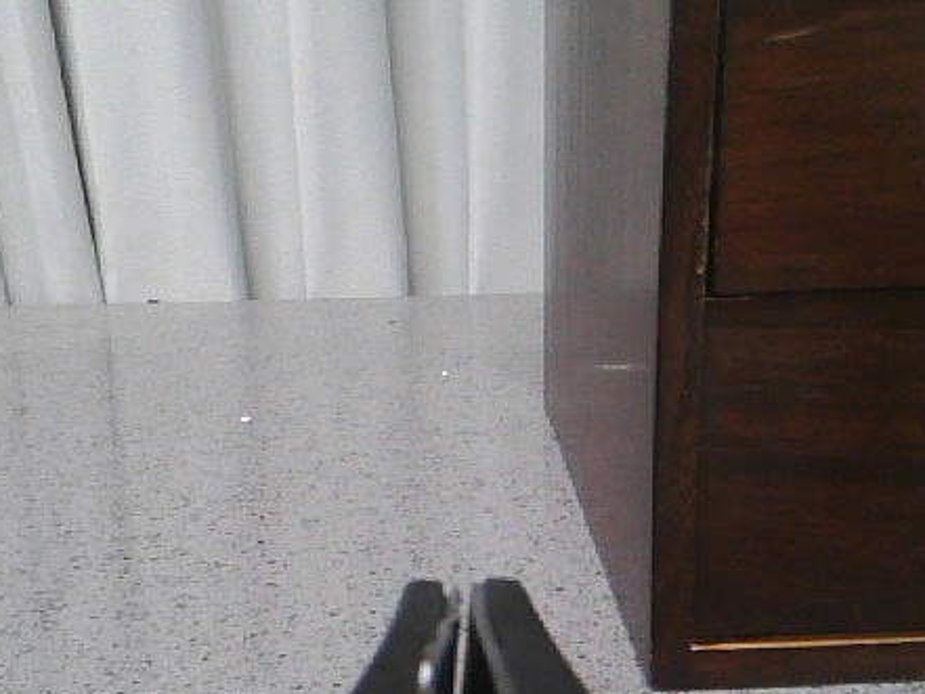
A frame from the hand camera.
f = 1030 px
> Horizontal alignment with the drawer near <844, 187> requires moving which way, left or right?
right
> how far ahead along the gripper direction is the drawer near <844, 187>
about 0.162 m
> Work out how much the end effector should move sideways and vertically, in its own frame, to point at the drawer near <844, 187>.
right by 0.099 m, up by 0.021 m
